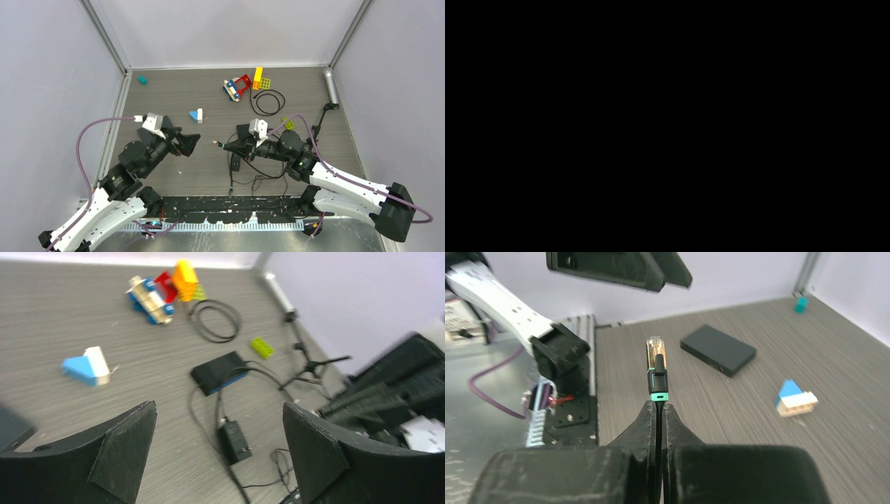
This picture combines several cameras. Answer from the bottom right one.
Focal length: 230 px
1. How long is the flat black box at 718,350 at its longest point?
Around 160 mm.
2. what depth is the flat black box at 718,350 at
Around 537 mm.
